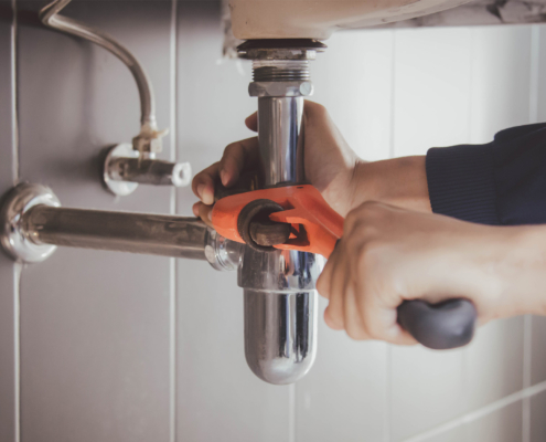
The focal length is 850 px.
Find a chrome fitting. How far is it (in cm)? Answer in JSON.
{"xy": [141, 170], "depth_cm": 85.0}
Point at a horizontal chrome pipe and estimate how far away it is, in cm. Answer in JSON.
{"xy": [117, 232], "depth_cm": 69.9}
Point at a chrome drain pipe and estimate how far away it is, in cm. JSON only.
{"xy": [281, 269], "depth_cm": 60.8}
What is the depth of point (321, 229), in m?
0.568
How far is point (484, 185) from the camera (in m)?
0.788
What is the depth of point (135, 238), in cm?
69.3
